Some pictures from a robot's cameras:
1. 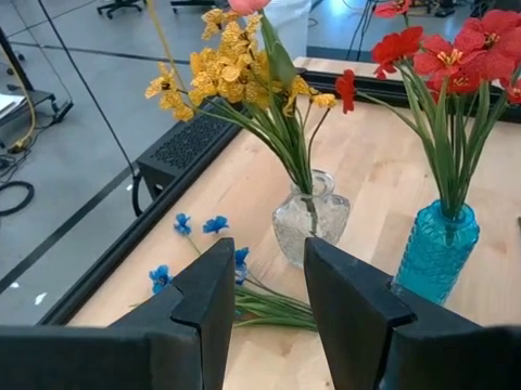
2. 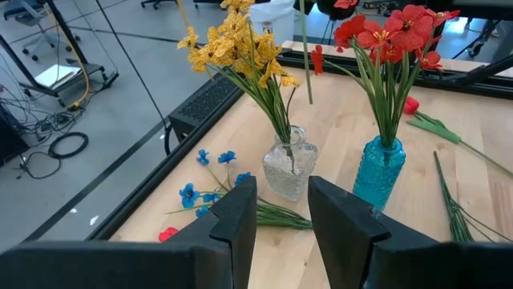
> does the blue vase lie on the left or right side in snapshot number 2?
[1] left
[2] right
[2]
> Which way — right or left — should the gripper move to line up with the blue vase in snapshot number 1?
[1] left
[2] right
[2]
